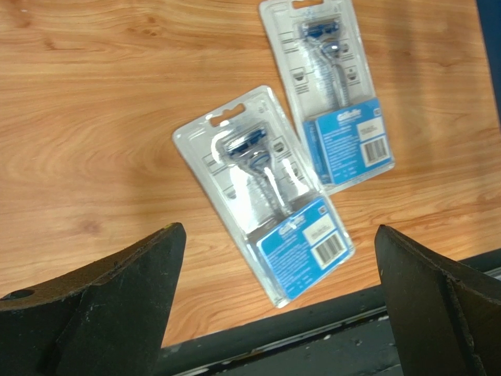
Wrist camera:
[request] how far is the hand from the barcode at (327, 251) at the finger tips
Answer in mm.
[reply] 192 millimetres.
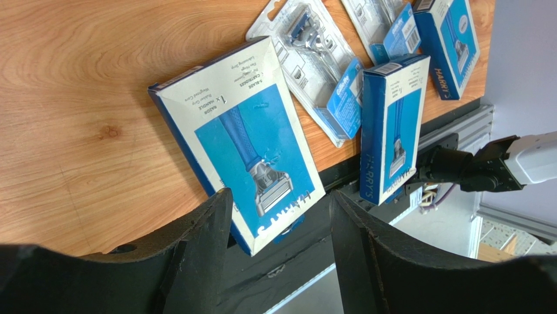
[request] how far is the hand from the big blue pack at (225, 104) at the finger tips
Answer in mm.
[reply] 125 millimetres.
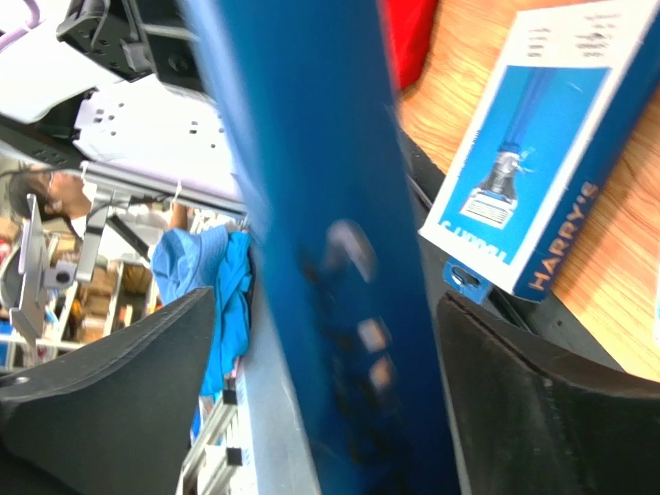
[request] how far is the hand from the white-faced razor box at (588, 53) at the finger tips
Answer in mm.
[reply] 248 millimetres.
